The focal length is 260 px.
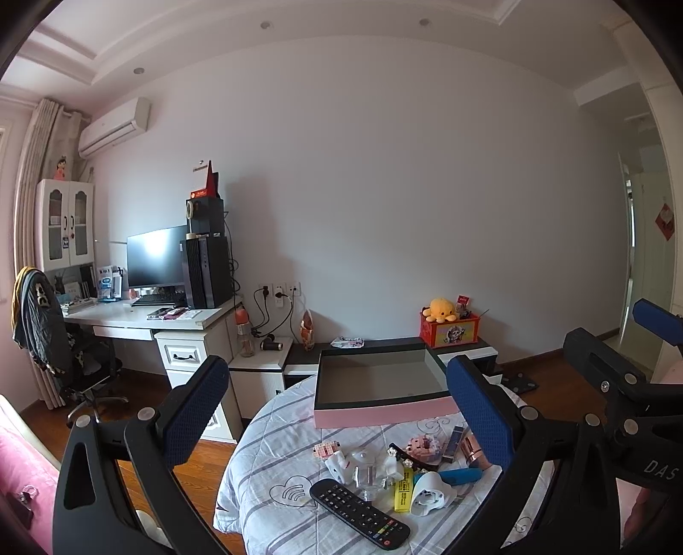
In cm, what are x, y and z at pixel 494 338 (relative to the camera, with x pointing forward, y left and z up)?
(160.6, -113.5, -41.3)

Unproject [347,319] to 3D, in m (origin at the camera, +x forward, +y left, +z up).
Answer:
(1.580, -0.074, -0.230)

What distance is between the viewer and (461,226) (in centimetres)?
149.8

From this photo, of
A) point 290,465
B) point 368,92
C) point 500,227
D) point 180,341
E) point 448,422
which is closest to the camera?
point 290,465

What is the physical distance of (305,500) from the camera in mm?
261

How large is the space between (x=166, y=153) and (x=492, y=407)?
6.845ft

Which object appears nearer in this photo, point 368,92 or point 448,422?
point 448,422

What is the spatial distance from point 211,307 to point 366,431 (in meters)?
1.076

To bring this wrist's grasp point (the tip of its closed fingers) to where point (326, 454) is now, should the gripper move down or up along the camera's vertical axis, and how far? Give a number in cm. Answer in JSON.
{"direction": "down", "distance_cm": 22.0}

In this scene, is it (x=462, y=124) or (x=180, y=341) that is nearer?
(x=180, y=341)

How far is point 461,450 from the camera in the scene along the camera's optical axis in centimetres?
31.8

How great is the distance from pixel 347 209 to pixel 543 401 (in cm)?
179.0

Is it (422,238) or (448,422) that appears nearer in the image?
(448,422)

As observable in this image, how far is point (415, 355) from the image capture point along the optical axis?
648 millimetres

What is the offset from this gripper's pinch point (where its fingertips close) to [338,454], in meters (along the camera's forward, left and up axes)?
(0.182, -0.005, -0.208)

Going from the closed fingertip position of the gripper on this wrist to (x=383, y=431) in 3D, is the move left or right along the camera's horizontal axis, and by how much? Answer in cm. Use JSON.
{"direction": "right", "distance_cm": 8.6}

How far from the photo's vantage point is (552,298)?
5.119 ft

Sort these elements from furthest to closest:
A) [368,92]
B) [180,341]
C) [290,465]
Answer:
1. [368,92]
2. [180,341]
3. [290,465]

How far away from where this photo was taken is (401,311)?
1571 mm

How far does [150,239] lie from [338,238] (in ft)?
3.948

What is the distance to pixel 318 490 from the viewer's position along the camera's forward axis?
0.880 feet

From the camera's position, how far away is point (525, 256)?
4.986 ft

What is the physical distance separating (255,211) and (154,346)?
4.269ft

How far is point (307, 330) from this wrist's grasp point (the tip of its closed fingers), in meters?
1.371

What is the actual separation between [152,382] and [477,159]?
9.621 feet

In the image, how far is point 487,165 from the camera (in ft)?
4.723

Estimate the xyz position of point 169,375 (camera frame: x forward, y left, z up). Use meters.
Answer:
(1.067, 0.833, -0.474)
